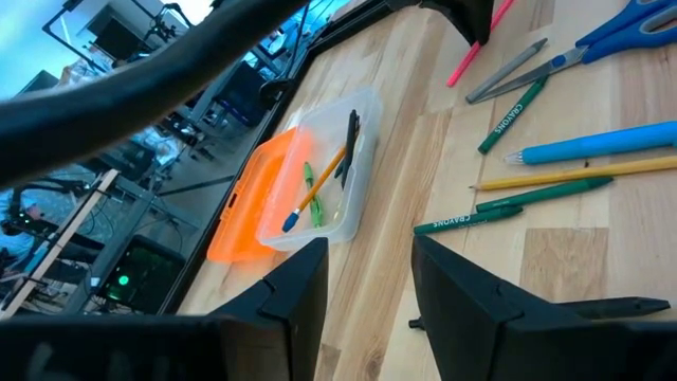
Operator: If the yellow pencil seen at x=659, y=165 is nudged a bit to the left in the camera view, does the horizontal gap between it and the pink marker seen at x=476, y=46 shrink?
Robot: Yes
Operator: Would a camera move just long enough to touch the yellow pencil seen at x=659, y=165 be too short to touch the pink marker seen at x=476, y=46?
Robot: Yes
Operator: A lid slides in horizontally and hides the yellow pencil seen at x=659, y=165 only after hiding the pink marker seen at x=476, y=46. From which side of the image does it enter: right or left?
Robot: Left
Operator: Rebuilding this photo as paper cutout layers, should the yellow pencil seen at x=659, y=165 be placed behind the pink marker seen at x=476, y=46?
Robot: No
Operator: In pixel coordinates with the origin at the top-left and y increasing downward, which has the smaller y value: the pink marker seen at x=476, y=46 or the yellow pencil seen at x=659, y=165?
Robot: The pink marker
